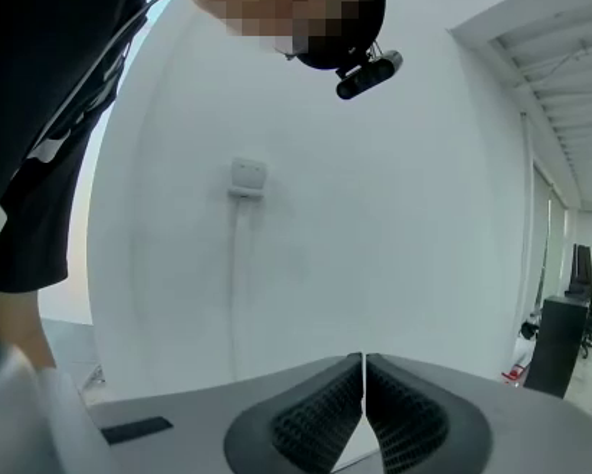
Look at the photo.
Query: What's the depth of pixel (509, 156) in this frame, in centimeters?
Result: 95.3 centimeters.
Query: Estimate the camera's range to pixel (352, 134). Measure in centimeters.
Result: 62.3 centimeters.
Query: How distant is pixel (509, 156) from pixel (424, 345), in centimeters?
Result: 137.6 centimeters.
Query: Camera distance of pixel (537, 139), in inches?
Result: 47.1 inches.
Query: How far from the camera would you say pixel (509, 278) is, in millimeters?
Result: 987 millimeters.
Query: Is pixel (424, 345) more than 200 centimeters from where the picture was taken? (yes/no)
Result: No.
